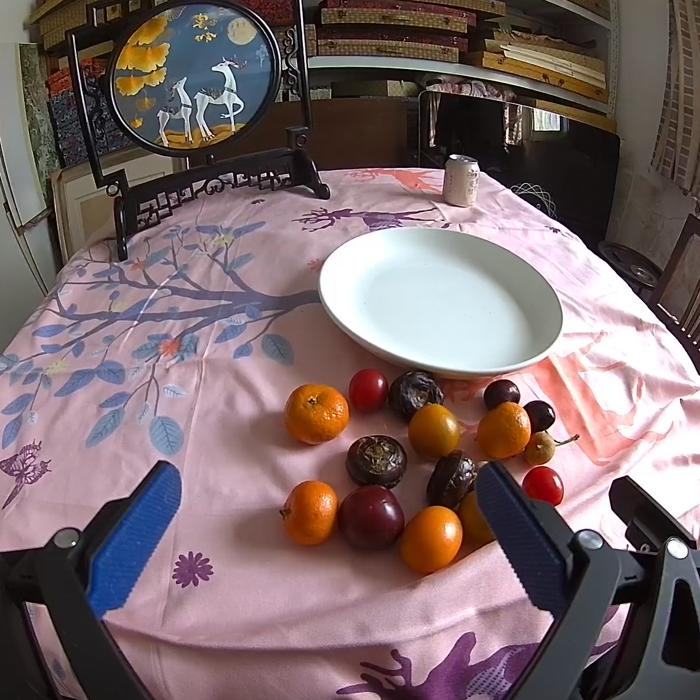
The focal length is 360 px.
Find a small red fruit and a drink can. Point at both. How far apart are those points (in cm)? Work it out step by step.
Small red fruit: pixel (367, 393), depth ≈ 26.8 cm
Drink can: pixel (462, 172), depth ≈ 55.3 cm
Gap in the image plane ≈ 41.5 cm
Depth gap = 55.3 − 26.8 = 28.5 cm
Straight-line distance = √(gap in the image plane² + depth gap²) = √(41.5² + 28.5²) = 50.3 cm
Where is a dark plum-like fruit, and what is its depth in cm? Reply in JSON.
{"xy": [370, 515], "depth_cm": 18.8}
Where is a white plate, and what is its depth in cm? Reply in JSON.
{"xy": [449, 303], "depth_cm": 36.9}
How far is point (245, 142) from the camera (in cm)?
115.0
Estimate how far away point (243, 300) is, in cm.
39.0
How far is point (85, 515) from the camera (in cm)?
20.8
